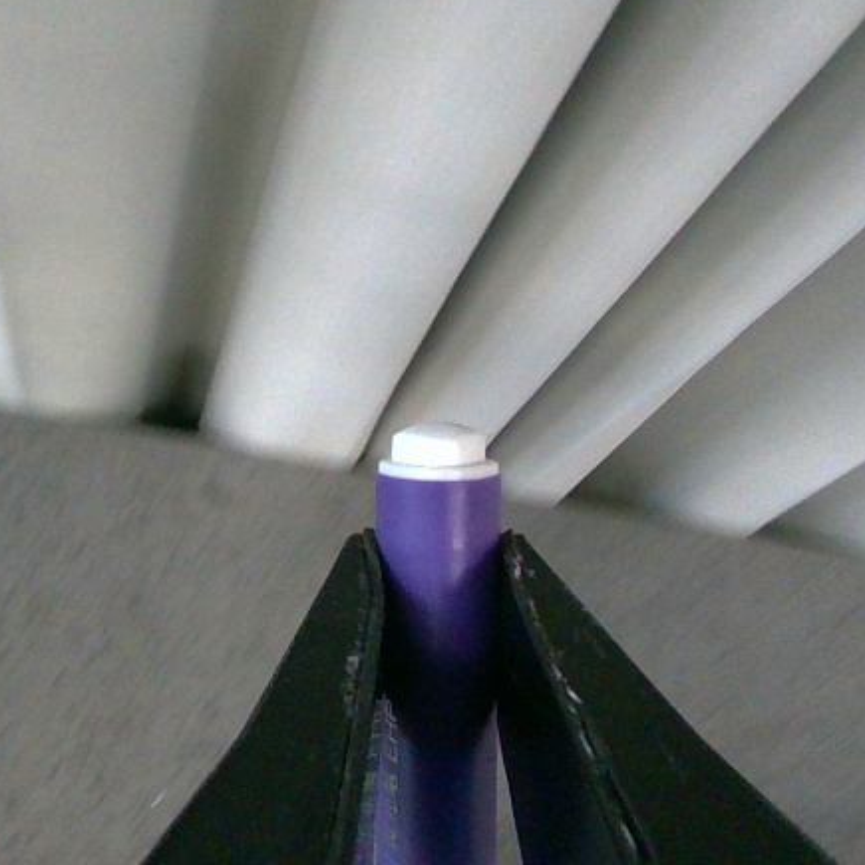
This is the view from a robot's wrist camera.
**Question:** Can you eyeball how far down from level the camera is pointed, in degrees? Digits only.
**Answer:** 48

